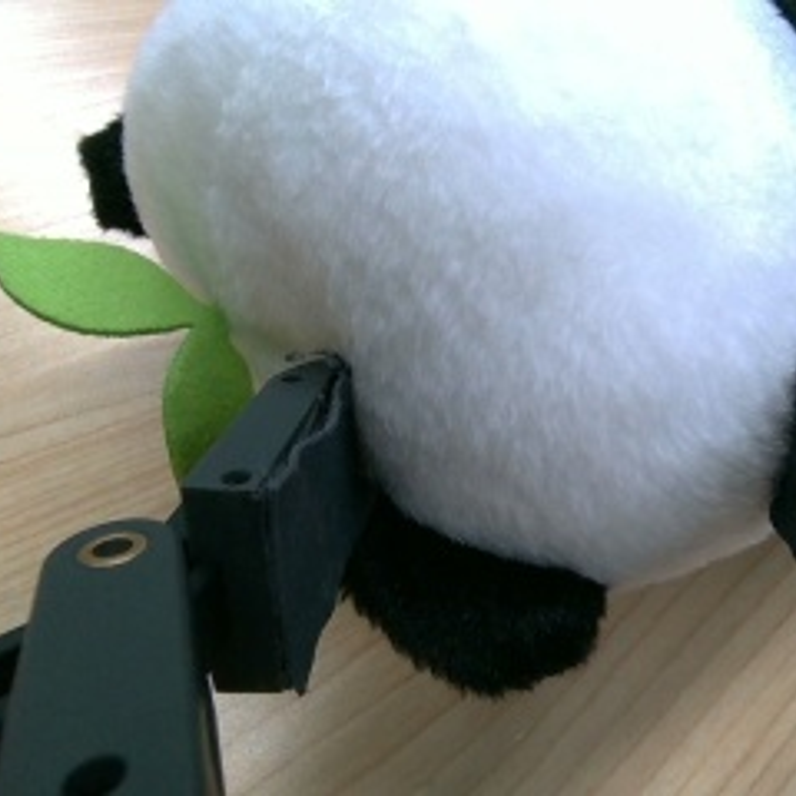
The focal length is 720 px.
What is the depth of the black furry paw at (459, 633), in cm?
8.7
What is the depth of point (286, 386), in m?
0.09
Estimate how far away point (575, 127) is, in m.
0.10
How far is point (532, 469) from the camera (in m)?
0.10
